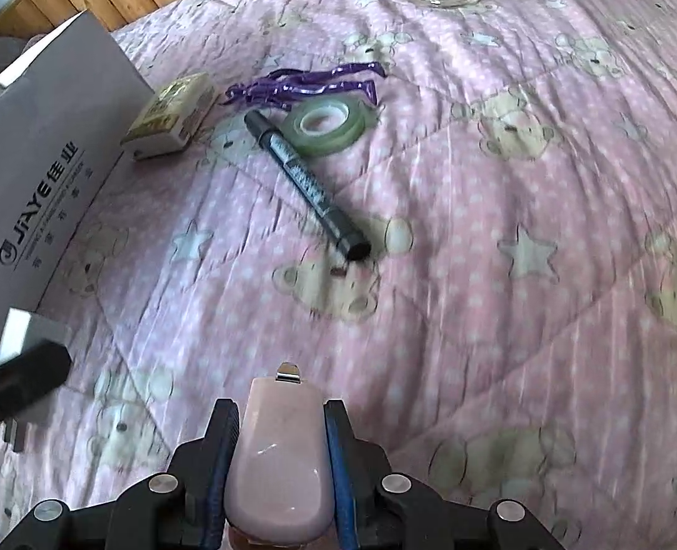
the spot at [502, 192] or the spot at [219, 46] farther away - the spot at [219, 46]
the spot at [571, 341] camera depth - 129 millimeters
the spot at [178, 120] or the spot at [96, 347] in front - the spot at [96, 347]
farthest of the spot at [139, 360] and the spot at [492, 444] - the spot at [139, 360]
Euclidean the spot at [178, 120]–the spot at [502, 192] - 209 millimeters
